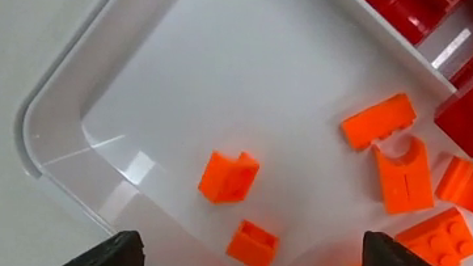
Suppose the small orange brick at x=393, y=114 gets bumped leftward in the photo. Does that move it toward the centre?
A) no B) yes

B

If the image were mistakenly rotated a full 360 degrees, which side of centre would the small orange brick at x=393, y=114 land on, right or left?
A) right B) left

A

